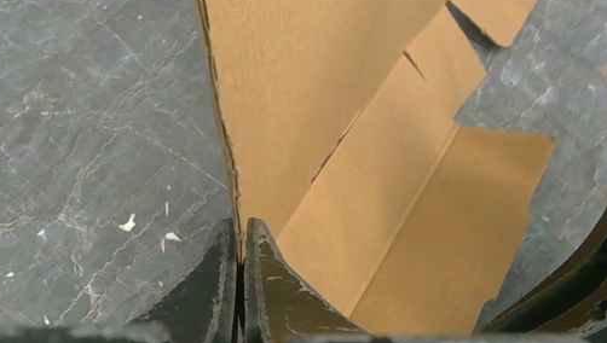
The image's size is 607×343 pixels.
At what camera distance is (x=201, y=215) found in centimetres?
29.0

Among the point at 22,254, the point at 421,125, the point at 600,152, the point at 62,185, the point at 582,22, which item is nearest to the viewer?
the point at 22,254

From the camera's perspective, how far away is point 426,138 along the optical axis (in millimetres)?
334

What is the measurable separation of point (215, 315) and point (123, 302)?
7.78 inches

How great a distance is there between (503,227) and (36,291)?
0.258 m

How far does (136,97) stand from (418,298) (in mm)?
205

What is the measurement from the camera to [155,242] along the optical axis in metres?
0.277

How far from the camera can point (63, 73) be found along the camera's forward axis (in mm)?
319

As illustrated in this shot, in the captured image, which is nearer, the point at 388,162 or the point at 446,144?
the point at 388,162

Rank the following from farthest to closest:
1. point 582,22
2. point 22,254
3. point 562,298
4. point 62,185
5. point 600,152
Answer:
point 582,22 > point 600,152 > point 62,185 > point 22,254 > point 562,298

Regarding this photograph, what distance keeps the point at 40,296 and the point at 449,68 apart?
0.284m

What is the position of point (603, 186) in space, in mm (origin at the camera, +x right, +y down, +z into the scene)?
(188, 9, 349)

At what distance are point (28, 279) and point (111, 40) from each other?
0.166m

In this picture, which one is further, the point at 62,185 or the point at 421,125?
the point at 421,125

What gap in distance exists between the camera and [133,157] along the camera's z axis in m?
0.299

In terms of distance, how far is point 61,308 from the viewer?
0.252 meters

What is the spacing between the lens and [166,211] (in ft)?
0.942

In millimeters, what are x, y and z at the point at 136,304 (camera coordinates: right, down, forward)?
(-86, 68, 260)

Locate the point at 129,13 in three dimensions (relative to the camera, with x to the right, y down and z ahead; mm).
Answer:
(-121, -110, 351)

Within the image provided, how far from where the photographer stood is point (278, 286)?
9.8 cm

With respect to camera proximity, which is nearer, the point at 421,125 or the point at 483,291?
the point at 483,291

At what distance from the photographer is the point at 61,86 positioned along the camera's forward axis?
1.029ft

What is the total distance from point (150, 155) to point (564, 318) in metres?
0.221
